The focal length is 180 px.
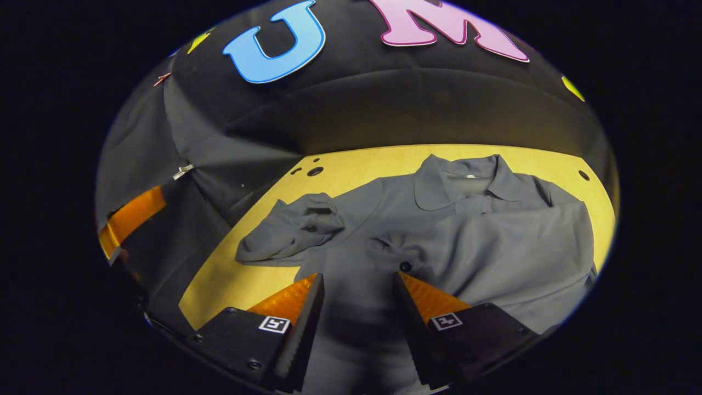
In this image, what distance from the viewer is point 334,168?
0.505 meters

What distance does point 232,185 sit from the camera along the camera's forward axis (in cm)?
58.8

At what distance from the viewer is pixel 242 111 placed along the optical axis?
1.415 feet

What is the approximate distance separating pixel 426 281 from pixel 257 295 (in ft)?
0.884

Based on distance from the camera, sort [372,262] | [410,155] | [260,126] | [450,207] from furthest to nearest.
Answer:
[260,126], [410,155], [450,207], [372,262]

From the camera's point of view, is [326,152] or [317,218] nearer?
[317,218]

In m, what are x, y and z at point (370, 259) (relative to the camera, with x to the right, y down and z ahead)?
(0.025, 0.089, 0.229)

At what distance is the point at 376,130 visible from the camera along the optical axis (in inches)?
18.22

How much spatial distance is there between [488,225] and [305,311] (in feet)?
0.847

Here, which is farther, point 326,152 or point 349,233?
point 326,152

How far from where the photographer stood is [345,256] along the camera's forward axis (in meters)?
0.249

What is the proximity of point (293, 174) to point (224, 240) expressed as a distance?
33.8 cm

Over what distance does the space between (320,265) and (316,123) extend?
43.8 centimetres

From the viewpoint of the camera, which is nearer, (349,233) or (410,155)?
(349,233)

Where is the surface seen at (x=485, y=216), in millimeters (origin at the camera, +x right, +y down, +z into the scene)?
(207, 26, 215)

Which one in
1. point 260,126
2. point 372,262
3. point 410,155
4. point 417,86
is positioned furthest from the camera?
point 260,126

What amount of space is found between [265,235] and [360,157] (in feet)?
1.176

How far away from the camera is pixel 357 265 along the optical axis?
23.0 cm

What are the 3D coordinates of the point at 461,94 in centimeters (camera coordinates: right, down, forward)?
(25.4, -28.4, 27.3)

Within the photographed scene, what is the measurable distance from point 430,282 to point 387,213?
0.155 m

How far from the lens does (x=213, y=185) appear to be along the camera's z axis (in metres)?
0.518

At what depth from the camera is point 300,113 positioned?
1.433ft

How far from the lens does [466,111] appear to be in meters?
0.310
